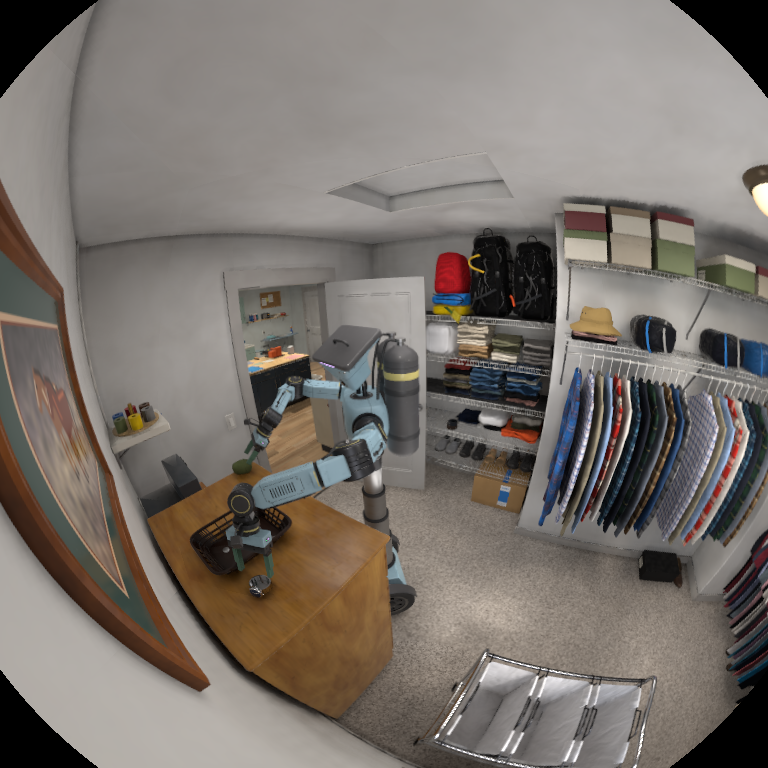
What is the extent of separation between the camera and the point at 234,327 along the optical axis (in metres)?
1.738

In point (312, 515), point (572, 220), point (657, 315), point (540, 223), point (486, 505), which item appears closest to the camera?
point (312, 515)

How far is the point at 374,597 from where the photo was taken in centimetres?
81.8

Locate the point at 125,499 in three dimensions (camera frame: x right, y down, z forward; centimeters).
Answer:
(-86.0, 38.4, 62.9)

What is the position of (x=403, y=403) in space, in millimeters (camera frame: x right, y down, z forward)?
(76, 76, 1122)

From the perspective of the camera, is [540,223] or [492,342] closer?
[540,223]

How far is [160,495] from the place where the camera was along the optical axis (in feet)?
3.454

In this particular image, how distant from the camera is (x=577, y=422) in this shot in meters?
1.448

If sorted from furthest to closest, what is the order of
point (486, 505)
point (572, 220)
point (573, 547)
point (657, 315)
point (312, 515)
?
point (486, 505) > point (573, 547) > point (657, 315) > point (572, 220) > point (312, 515)

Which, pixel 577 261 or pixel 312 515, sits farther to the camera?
pixel 577 261

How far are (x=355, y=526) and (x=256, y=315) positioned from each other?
735.9cm

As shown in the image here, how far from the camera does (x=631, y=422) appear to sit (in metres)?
1.045

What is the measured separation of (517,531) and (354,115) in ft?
9.092

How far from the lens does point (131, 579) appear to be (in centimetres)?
20.8

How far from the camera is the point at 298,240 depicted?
2.048 meters

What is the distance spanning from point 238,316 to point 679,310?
2815 millimetres

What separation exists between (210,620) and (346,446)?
0.617m

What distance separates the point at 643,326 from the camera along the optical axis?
978 millimetres

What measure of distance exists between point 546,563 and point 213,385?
2780 millimetres

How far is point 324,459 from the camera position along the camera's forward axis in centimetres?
68.1

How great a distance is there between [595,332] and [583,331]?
0.067 m

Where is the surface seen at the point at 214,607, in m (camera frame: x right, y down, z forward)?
(-0.450, 0.593, 0.507)

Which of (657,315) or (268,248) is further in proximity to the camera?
(268,248)
